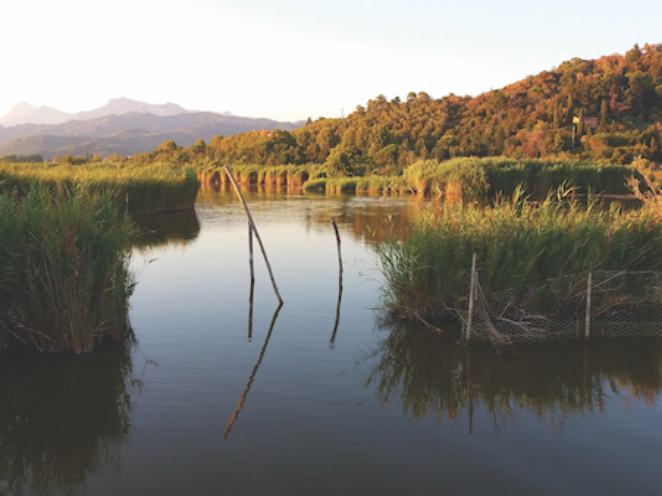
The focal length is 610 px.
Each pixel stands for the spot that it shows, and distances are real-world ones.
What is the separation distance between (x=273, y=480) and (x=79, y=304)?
395cm

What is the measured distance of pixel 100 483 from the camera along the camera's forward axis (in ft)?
16.5

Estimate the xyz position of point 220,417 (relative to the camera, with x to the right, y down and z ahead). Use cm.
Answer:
(-114, 176, 633)

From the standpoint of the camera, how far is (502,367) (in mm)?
8028

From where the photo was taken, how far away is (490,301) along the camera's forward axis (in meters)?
9.45

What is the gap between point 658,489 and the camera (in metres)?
5.12

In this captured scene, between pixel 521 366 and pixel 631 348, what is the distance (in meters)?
2.06

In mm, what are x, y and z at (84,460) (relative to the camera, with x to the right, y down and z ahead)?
(-2201, 1893, 5421)

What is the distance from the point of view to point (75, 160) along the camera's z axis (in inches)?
2345

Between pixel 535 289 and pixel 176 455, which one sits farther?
pixel 535 289

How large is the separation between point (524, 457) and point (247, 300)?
7029 millimetres

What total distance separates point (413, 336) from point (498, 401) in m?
2.54

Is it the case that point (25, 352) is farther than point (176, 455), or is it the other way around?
point (25, 352)

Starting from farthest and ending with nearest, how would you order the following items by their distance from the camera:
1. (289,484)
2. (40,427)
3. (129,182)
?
1. (129,182)
2. (40,427)
3. (289,484)

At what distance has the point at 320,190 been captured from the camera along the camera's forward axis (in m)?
52.6

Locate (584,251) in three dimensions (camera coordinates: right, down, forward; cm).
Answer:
(428, 6, 1042)

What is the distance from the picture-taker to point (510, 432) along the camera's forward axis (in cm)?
620

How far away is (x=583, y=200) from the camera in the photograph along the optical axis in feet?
134

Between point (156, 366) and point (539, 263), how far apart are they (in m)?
6.20

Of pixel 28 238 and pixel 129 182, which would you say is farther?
pixel 129 182

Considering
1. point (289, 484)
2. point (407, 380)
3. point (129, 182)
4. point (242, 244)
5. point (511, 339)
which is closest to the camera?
point (289, 484)

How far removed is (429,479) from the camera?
523 cm

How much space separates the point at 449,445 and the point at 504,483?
2.51ft
